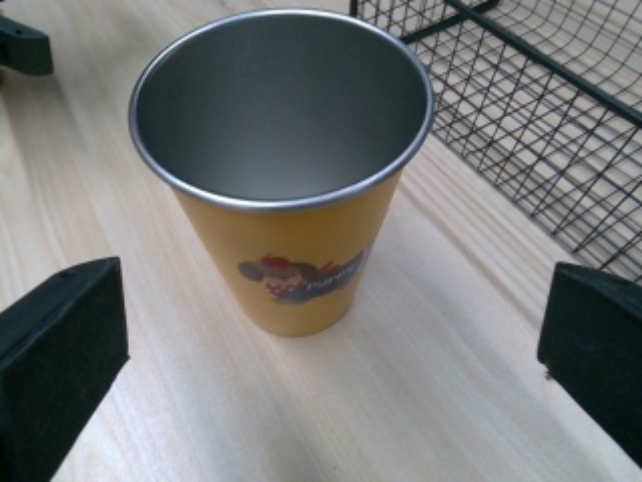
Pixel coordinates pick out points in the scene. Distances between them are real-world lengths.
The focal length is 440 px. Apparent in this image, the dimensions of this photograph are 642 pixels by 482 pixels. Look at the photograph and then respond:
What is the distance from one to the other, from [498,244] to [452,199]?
0.113 ft

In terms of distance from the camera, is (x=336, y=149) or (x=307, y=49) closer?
(x=307, y=49)

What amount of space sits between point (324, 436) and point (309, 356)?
0.034 m

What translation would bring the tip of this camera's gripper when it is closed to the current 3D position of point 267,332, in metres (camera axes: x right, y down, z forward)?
(-0.025, 0.036, 0.089)

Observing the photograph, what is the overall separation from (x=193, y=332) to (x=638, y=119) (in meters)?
0.197

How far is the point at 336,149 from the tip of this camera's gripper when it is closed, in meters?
0.080

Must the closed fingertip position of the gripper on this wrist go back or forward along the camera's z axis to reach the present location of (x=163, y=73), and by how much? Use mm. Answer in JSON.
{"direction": "forward", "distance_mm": 21}

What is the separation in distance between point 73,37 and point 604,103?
1.183ft

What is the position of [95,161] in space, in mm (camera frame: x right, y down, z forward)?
(-140, -49, 259)

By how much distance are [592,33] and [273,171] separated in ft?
0.944

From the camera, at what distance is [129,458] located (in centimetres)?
17.1

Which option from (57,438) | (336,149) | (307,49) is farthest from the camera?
(336,149)

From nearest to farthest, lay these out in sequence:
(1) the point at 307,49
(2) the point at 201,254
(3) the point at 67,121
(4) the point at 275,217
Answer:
(4) the point at 275,217, (1) the point at 307,49, (2) the point at 201,254, (3) the point at 67,121

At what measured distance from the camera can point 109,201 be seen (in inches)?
9.56

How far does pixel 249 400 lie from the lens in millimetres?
185

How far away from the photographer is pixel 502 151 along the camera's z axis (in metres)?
0.267

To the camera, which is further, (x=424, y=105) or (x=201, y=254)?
(x=201, y=254)

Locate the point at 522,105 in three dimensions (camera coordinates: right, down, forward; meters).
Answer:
(0.129, -0.087, 0.289)

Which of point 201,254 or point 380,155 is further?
point 201,254

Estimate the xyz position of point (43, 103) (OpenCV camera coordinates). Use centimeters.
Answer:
(-19.3, -9.6, 28.7)

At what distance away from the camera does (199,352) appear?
19.6 cm

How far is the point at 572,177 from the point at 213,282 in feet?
0.677

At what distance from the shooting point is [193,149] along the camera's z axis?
0.157m

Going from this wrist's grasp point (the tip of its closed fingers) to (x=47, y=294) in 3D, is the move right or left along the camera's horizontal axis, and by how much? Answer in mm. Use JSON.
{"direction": "left", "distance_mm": 46}

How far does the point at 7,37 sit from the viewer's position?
7.61 inches

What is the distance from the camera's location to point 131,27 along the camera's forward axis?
1.112 feet

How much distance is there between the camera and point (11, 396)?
2.13 inches
